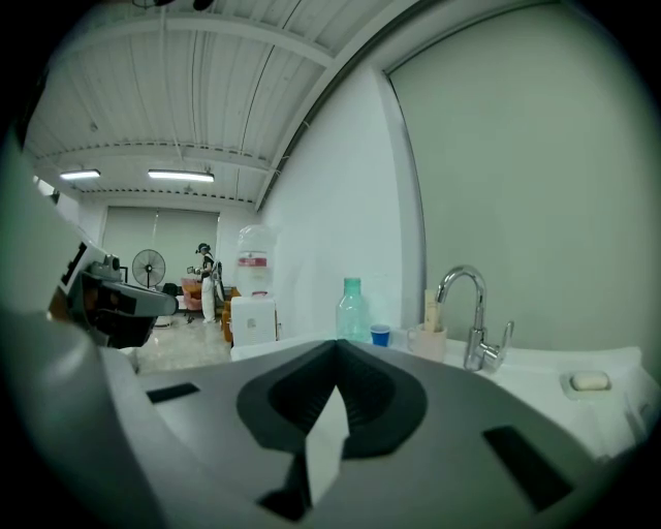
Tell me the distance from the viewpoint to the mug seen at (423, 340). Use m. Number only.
0.358

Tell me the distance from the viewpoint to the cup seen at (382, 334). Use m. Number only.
0.454

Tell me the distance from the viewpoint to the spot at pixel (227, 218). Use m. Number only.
3.440

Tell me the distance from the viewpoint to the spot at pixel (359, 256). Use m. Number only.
0.719

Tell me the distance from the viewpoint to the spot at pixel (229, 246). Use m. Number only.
3.411

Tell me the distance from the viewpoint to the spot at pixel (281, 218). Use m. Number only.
1.977

